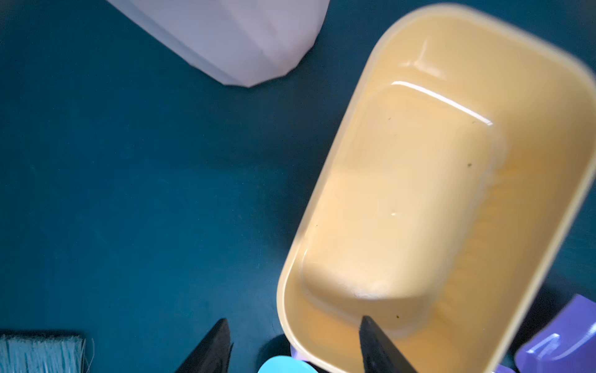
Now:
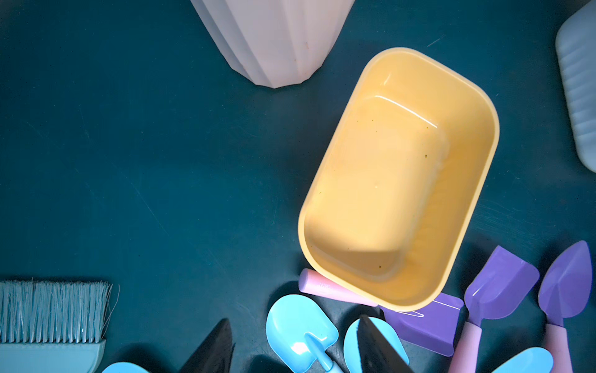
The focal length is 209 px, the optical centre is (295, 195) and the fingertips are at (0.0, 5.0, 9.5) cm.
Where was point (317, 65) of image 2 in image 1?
[305, 46]
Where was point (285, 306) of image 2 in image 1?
[275, 369]
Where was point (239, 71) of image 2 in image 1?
[199, 69]
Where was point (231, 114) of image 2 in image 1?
[197, 129]
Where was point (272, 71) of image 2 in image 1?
[236, 69]
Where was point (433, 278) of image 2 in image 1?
[475, 355]
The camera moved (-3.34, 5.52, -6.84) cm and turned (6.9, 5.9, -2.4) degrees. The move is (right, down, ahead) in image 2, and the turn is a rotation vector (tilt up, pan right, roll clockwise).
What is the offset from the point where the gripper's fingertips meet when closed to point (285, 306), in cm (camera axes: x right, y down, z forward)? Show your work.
In image 1: (275, 369)
Lens distortion: small
Corrected for the turn = (275, 369) rotated by (-6.9, -5.9, 2.4) degrees = (240, 419)
Shift in y = 419 - 306 = 113 px
Pixels from centre = 419 - 195 = 224 px
Depth = (focal length · move down - pixels from centre · move ahead) / shift = (209 · 5.52 - 224 · (-6.84)) / 113 = (1153.68 - (-1532.16)) / 113 = 2685.84 / 113 = 23.8 cm
Right of the camera ≈ -1.1 cm
Down from the camera ≈ 11.7 cm
From the fingertips = (right, down, depth) - fingertips = (-1.1, 11.7, 23.8) - (0.0, 5.0, 9.5) = (-1.1, 6.7, 14.3) cm
Would closing now pinch that exact spot? no
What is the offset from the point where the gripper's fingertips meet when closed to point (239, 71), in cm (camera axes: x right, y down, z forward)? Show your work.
In image 1: (199, 69)
Lens distortion: small
Corrected for the turn = (199, 69) rotated by (-6.9, -5.9, 2.4) degrees = (184, 92)
Shift in x = 184 - 239 = -55 px
Pixels from centre = 184 - 295 = -111 px
Depth = (focal length · move right - pixels from centre · move ahead) / shift = (209 · (-3.34) - (-111) · (-6.84)) / (-55) = (-698.06 - 759.24) / (-55) = -1457.3 / (-55) = 26.5 cm
Right of the camera ≈ -7.1 cm
Down from the camera ≈ -14.9 cm
From the fingertips = (right, down, depth) - fingertips = (-7.1, -14.9, 26.5) - (0.0, 5.0, 9.5) = (-7.1, -19.9, 17.0) cm
Would closing now pinch that exact spot? no
